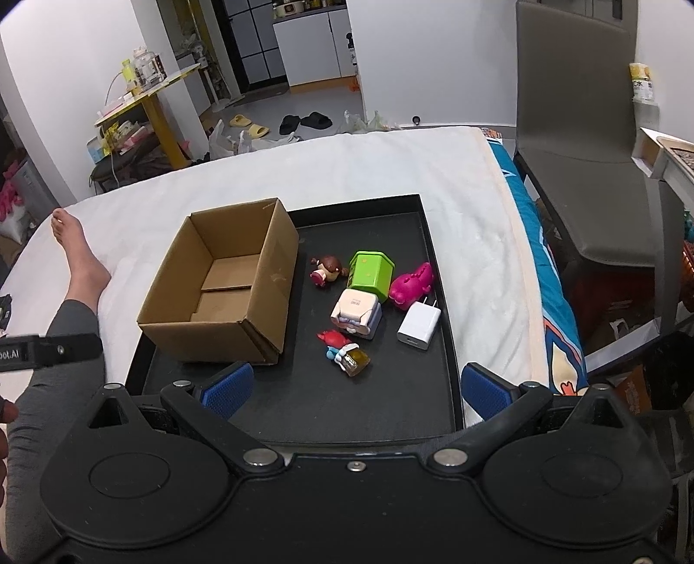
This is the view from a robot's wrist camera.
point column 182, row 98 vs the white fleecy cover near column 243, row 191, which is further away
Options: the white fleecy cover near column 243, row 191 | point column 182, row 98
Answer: point column 182, row 98
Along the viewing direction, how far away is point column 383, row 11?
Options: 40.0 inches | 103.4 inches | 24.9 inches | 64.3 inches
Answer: 40.0 inches
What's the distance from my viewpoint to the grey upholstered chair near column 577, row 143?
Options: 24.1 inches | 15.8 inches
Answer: 24.1 inches
